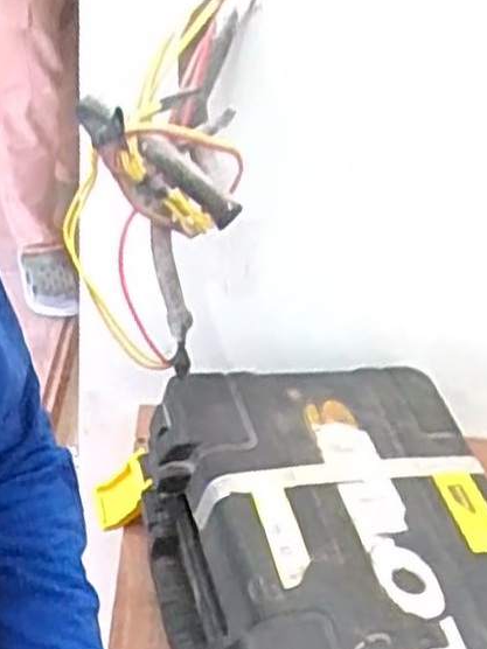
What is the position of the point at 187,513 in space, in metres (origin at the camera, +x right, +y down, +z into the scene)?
(-0.043, 0.146, 0.704)

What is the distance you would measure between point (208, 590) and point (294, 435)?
0.449 ft

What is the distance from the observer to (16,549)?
0.538 meters

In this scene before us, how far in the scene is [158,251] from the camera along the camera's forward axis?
64.3 cm

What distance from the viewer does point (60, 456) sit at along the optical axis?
582 millimetres

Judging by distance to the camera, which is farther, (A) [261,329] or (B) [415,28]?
(A) [261,329]

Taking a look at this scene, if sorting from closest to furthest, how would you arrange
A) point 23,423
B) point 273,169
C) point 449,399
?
point 23,423, point 273,169, point 449,399

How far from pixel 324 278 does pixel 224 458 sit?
9.77 inches

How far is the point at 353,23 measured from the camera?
2.319 ft

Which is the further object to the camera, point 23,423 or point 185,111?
point 185,111

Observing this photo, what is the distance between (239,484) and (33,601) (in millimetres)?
193

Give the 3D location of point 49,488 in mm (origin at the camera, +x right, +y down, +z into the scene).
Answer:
(-120, 101, 557)

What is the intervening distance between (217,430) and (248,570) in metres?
0.124

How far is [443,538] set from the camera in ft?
2.230

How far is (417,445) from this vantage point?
29.26 inches

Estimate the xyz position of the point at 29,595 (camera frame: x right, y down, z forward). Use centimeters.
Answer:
(-12.8, 16.2, 53.0)

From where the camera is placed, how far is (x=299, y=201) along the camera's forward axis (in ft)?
2.606

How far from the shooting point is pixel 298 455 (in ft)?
2.311

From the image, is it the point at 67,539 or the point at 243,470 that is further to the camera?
the point at 243,470

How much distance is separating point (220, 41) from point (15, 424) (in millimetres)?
282

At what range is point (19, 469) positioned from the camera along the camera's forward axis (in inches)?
21.15

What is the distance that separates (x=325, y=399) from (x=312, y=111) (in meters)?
0.221

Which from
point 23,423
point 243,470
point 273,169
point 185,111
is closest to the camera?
point 23,423
